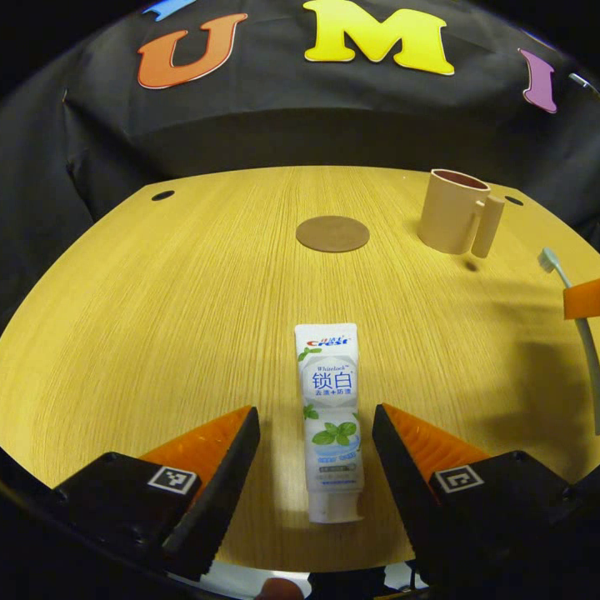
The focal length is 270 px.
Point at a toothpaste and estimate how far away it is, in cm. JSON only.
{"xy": [327, 497], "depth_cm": 11.1}
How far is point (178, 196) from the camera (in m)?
0.430
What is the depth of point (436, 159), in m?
0.512
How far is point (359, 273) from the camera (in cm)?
25.9
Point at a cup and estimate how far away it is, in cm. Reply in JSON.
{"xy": [461, 209], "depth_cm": 24.0}
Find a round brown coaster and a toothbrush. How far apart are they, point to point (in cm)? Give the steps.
Round brown coaster: pixel (332, 234), depth ≈ 30.9 cm
Toothbrush: pixel (546, 259), depth ≈ 26.0 cm
Gap across the image ≈ 29.3 cm
Depth gap = 30.9 − 26.0 = 4.9 cm
Straight-line distance = √(gap across the image² + depth gap²) = √(29.3² + 4.9²) = 29.7 cm
